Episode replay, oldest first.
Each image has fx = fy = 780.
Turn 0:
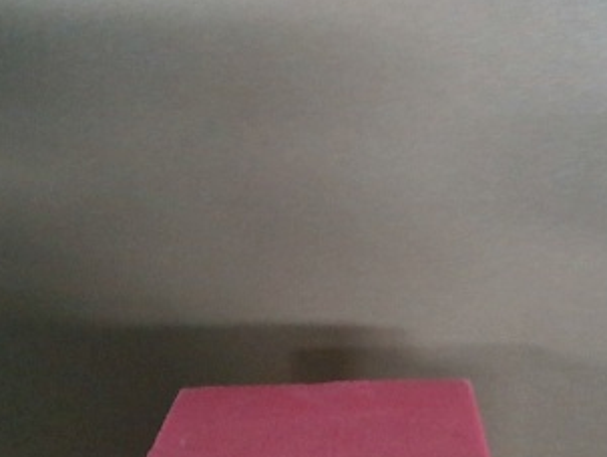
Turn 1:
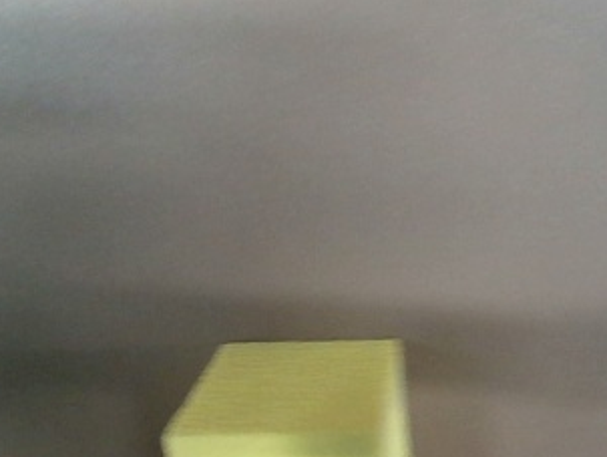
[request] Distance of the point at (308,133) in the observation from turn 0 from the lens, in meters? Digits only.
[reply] 0.187
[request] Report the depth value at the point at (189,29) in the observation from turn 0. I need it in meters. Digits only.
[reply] 0.185
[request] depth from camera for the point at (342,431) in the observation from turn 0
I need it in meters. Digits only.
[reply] 0.140
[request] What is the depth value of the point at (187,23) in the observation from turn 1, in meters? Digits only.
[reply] 0.239
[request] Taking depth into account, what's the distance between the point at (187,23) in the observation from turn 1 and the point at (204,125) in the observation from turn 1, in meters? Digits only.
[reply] 0.031
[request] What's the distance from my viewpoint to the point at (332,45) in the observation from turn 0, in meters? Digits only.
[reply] 0.181
